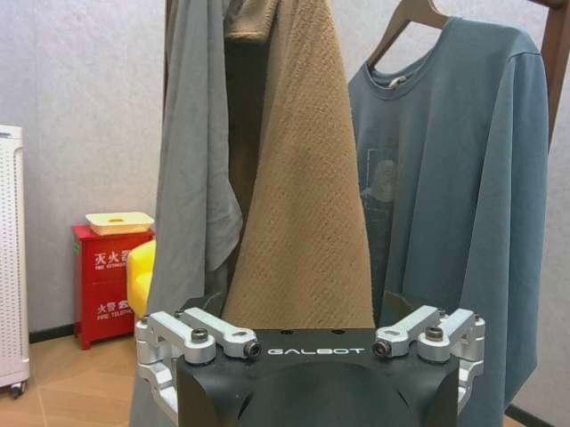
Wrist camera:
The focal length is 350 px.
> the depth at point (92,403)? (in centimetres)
132.4 centimetres
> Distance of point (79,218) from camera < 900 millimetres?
nope
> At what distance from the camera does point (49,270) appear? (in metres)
1.673 metres
